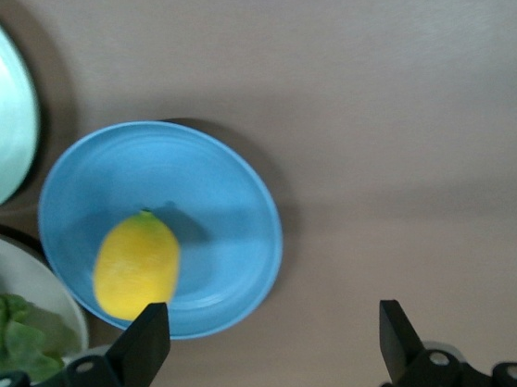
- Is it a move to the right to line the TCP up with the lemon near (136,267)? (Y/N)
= N
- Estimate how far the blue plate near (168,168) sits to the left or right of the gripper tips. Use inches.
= 3.7 left
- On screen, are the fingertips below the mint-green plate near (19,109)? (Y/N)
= Y
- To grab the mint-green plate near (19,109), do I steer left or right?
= left
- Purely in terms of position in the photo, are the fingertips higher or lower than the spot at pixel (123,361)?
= higher
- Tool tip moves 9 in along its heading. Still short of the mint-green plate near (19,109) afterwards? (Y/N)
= N
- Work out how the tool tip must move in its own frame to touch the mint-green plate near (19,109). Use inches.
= 7.7 left / 3.8 up / 4.5 forward
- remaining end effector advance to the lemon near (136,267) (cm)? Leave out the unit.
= 9.6
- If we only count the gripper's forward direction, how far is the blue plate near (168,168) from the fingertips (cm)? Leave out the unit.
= 13.3
